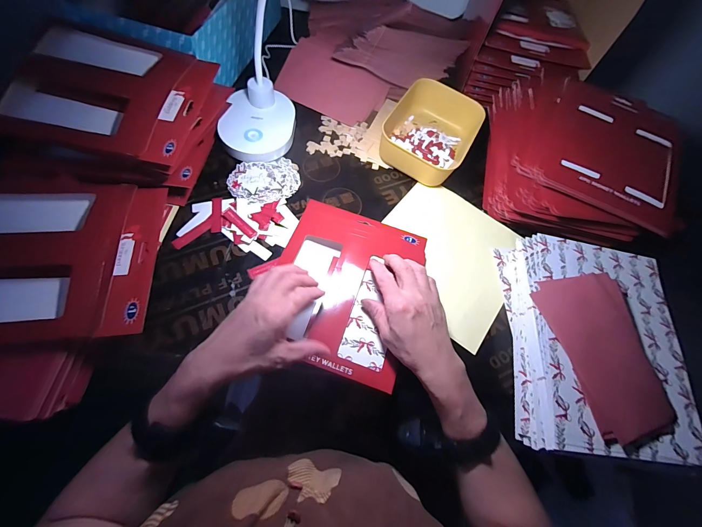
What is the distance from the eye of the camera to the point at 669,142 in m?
0.517

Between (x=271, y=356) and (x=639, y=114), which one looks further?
(x=639, y=114)

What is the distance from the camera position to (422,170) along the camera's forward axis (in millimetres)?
522

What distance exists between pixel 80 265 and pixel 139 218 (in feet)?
0.263

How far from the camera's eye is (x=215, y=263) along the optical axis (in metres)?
0.428

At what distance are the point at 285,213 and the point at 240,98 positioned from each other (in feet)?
0.759

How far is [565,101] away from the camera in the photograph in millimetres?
528

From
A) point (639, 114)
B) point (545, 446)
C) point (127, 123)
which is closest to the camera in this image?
point (545, 446)

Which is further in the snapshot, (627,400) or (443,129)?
(443,129)

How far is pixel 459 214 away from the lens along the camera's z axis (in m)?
0.522

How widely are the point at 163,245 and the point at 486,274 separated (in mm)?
465

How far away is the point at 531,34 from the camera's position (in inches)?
22.54

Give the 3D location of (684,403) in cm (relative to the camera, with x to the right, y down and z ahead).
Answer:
(39.4, 16.5, 36.9)

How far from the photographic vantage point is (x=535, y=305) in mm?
400

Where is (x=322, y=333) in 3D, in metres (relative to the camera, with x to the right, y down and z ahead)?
(-0.035, 0.087, 0.385)

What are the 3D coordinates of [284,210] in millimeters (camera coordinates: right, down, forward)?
(-101, -81, 475)

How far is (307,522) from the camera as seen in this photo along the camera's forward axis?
0.822 feet

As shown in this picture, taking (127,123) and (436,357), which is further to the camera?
(127,123)

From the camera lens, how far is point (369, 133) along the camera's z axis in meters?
0.565

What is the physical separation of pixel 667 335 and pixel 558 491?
1.512 ft

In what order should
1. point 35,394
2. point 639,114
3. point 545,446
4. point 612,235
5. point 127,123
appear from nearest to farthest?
1. point 35,394
2. point 545,446
3. point 127,123
4. point 612,235
5. point 639,114

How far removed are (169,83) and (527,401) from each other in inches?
24.48

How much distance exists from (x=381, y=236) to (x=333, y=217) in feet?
0.257
